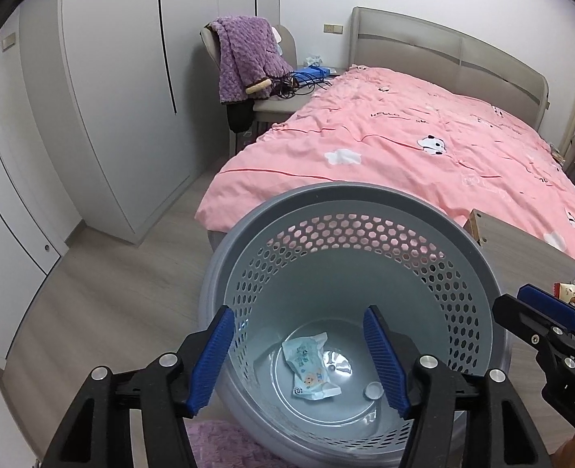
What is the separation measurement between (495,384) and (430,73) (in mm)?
2238

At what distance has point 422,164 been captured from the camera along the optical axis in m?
0.48

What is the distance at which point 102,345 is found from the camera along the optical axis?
729 millimetres

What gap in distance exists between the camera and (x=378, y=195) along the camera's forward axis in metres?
0.26

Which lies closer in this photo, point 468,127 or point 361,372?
point 361,372

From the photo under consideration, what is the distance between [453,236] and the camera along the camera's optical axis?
21.5cm

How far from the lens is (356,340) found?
36.8cm

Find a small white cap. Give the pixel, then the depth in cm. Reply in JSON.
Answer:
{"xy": [373, 391], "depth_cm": 31.4}

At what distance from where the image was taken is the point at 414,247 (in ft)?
0.86

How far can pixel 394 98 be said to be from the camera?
921mm

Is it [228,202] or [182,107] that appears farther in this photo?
[182,107]

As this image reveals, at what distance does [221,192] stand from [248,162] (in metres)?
0.09

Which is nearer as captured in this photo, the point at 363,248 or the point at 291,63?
the point at 363,248

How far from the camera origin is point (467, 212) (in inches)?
15.63

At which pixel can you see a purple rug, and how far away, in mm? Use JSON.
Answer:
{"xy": [232, 460], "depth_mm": 217}

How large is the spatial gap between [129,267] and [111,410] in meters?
1.17

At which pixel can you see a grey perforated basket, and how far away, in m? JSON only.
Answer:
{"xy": [338, 192], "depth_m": 0.257}

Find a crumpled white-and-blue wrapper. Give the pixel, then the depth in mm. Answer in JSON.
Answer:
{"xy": [310, 367], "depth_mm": 331}

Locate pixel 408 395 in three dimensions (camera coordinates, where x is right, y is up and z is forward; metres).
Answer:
(0.036, -0.048, 0.057)

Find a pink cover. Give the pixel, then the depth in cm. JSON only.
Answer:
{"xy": [399, 139], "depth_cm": 57.6}

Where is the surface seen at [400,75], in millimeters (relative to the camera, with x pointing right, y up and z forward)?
(782, 1152, 1387)

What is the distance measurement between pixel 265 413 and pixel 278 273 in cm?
17.8
